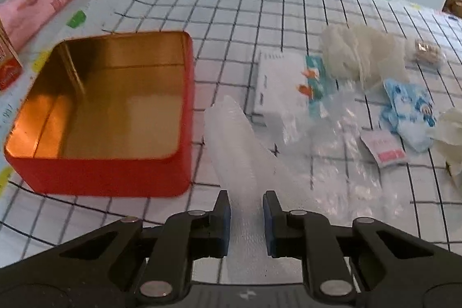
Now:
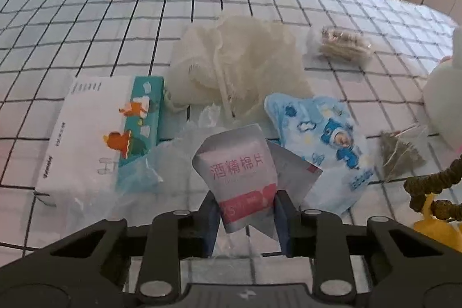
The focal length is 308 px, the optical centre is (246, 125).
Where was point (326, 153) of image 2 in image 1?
[418, 116]
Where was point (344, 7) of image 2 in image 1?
[428, 25]
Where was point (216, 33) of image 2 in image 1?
[351, 34]
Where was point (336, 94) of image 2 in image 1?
[422, 85]
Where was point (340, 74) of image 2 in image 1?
[424, 72]
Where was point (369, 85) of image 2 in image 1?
[442, 82]
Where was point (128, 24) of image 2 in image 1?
[282, 19]
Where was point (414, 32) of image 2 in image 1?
out of view
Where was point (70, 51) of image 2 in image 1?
[243, 31]
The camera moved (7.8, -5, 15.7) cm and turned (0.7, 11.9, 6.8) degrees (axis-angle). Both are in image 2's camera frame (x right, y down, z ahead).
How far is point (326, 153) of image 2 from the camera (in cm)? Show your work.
Same point in image 1: (418, 116)
Lens distortion: too large to triangulate
Estimated depth ≈ 23.0 cm
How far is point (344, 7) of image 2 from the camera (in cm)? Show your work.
Same point in image 1: (428, 25)
Lens distortion: too large to triangulate
Estimated depth ≈ 44.6 cm
